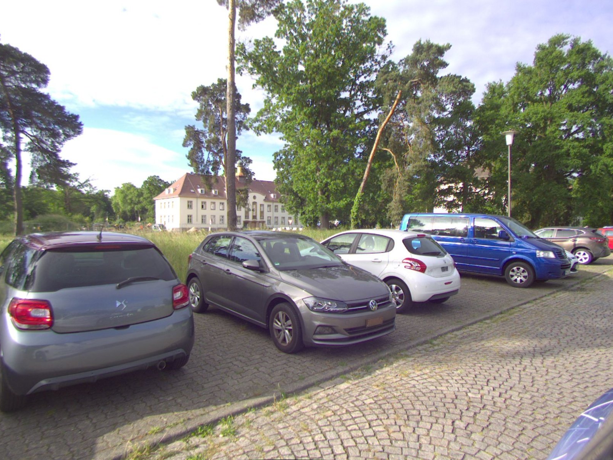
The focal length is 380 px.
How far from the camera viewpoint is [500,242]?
10.8 metres

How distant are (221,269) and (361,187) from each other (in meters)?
36.3

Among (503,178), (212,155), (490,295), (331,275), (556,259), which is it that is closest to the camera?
(331,275)

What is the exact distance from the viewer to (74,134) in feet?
131

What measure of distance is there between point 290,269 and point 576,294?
301 inches

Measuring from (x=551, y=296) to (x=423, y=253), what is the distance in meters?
4.06

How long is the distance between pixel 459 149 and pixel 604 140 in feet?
57.3

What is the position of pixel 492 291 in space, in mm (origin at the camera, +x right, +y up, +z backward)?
(4449, -1424, -9407)

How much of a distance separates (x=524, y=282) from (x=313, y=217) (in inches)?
2319

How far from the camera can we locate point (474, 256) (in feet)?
36.9

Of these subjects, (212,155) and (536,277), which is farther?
(212,155)

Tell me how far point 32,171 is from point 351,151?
3556 centimetres

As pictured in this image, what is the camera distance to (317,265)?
5.39 metres

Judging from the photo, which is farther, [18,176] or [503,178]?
[503,178]

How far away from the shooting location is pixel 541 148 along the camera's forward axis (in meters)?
50.8

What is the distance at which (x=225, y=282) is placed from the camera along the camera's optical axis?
5.81 m

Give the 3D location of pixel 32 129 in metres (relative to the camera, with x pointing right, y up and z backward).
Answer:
(-30.19, 10.65, -40.29)

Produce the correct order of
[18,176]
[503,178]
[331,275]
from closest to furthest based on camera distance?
[331,275], [18,176], [503,178]

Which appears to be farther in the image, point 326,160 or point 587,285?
point 326,160

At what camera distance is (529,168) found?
176 feet

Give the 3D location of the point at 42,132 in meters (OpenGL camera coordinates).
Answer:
(-29.17, 10.41, -40.47)

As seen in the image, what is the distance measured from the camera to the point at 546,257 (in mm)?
10069

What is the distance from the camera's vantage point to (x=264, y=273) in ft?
17.2
